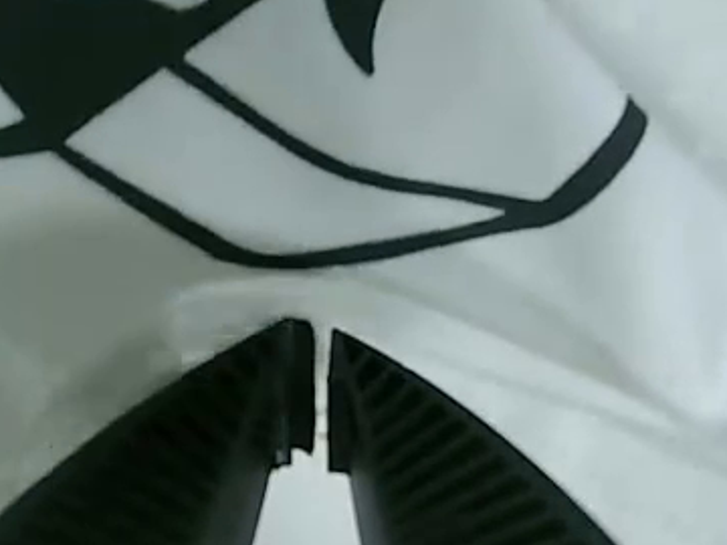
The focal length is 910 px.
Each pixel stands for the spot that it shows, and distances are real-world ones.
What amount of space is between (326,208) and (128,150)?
0.103 ft

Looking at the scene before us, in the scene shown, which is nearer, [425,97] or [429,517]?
[429,517]

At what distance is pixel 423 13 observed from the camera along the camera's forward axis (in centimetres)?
13.4

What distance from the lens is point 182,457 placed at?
105 millimetres

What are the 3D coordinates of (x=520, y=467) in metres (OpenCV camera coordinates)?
(0.017, 0.022, 0.103)

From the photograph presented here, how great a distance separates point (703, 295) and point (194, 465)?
0.289ft

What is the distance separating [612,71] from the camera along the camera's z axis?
0.138 meters

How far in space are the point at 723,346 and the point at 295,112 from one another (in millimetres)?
79

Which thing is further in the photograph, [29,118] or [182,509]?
[29,118]

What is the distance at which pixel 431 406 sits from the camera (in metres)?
0.115

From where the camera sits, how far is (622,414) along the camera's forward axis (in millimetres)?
152

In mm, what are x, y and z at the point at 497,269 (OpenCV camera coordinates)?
(22, -1, 146)

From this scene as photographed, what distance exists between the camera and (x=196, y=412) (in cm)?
11.3

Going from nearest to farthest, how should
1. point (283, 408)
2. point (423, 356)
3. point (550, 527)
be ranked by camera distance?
point (550, 527)
point (283, 408)
point (423, 356)

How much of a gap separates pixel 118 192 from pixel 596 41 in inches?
3.02

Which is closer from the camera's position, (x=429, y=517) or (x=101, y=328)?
(x=429, y=517)

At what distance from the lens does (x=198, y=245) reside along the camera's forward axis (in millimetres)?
143

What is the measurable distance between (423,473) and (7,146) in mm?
80

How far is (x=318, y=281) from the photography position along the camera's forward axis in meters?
0.146

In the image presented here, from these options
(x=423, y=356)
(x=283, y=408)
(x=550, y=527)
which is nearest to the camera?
(x=550, y=527)

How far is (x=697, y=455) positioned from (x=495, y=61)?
7.4cm

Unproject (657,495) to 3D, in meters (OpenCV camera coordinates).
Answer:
(0.050, 0.038, 0.156)

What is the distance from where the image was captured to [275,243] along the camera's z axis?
143 mm
